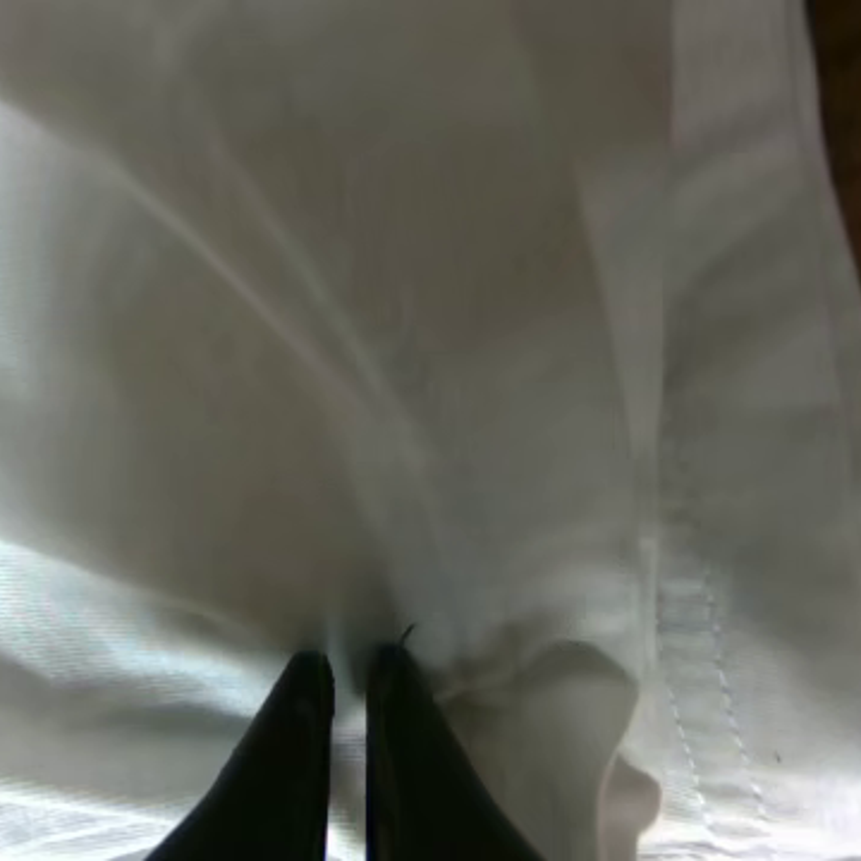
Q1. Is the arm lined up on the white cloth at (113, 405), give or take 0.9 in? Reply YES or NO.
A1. NO.

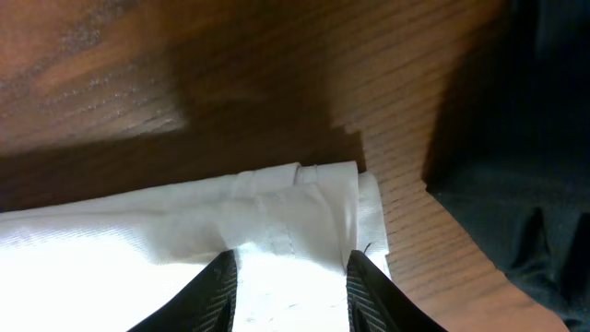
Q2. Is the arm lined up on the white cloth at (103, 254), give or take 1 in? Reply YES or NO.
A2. NO.

